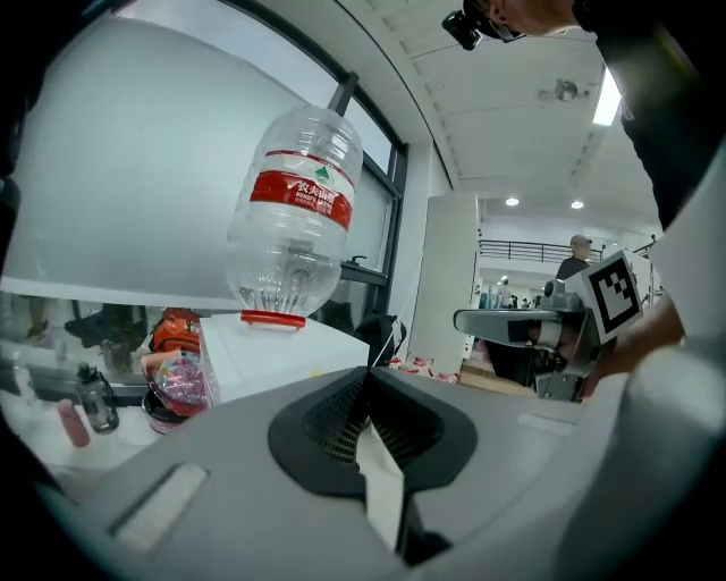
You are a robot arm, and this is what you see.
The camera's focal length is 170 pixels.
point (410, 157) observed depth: 1469 mm
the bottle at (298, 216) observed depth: 240 mm
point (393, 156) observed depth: 1486 mm
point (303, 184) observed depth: 235 mm
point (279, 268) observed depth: 242 mm
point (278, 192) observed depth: 224 mm
